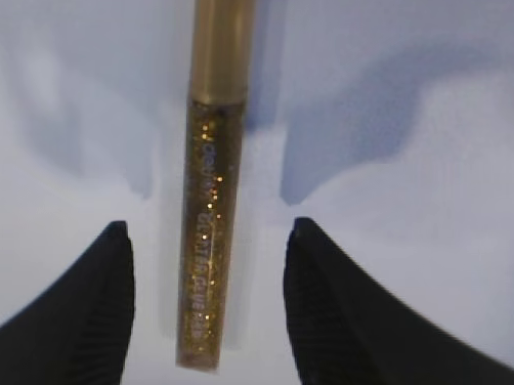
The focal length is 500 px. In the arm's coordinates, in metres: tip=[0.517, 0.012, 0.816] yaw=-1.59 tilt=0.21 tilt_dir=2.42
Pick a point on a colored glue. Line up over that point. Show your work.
Colored glue: at (211, 159)
Where the gripper would land: (210, 212)
Gap right in the picture ≈ 0.000 m
Gap up in the picture ≈ 0.016 m
Picture right, in the arm's axes = (cos(yaw), sin(yaw)) = (cos(-1.59), sin(-1.59)) = (-0.019, -1.000)
Picture up, in the arm's axes = (-sin(yaw), cos(yaw)) = (1.000, -0.019)
Move = gap right × picture right + gap up × picture up = 0.000 × (-0.019, -1.000) + 0.016 × (1.000, -0.019) = (0.016, 0.000) m
Goal = tip + move = (0.517, 0.012) + (0.016, 0.000) = (0.533, 0.012) m
Length of the move = √(0.016² + 0.000²) = 0.016 m
Already lined up (within 0.02 m)? 0.016 < 0.02, so yes
